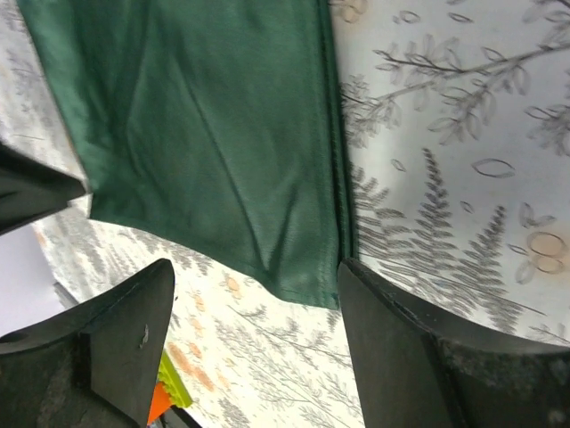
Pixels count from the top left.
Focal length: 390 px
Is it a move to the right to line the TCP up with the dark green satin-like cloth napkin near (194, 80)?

No.

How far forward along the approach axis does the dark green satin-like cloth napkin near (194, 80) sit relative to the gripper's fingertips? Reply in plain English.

I'd say 3.5 inches.

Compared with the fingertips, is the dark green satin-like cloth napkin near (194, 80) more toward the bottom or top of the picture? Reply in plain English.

The dark green satin-like cloth napkin near (194, 80) is closer to the top edge than the fingertips.

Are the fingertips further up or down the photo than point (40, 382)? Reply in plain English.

In the photo, the fingertips appear further up.

